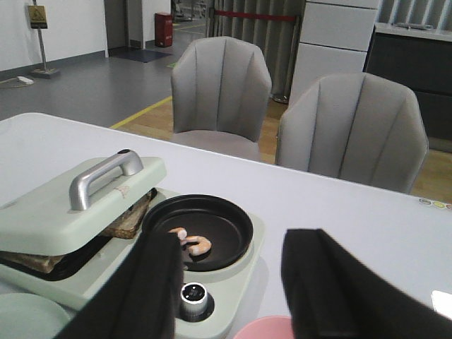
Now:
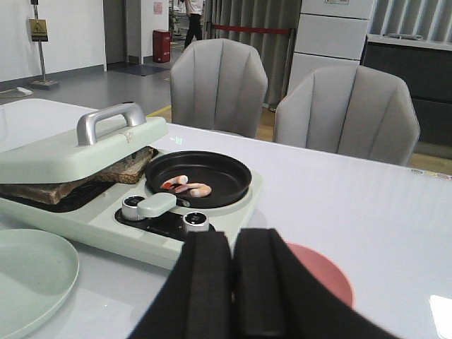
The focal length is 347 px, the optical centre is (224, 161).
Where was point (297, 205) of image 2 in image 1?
hidden
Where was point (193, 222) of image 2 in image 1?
[191, 298]
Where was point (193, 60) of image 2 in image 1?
[194, 60]
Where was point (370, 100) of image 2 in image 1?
[377, 111]
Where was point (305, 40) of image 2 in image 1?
[311, 30]
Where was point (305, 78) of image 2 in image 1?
[310, 87]
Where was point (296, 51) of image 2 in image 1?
[301, 41]
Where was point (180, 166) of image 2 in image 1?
[180, 211]
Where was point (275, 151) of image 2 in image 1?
[278, 177]
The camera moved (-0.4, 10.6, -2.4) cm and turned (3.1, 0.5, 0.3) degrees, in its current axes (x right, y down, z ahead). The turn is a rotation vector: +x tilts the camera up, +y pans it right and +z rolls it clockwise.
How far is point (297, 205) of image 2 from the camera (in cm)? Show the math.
In image 1: hidden, so can't triangulate
Estimated depth ≈ 63.2 cm
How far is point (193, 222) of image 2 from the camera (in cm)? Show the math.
In image 1: (191, 298)
Lens distortion: small
Without the rotation = (191, 298) rotated by (-3.1, -0.5, -0.3) degrees = (188, 321)
Disparity in y = 321 - 222 = 99 px
Pixels from centre = 321 - 161 = 160 px
Depth = (focal length · move down - pixels from centre · move ahead) / disparity = (347 · 10.6 - 160 · (-2.4)) / 99 = (3678.2 - (-384)) / 99 = 4062.2 / 99 = 41.0 cm
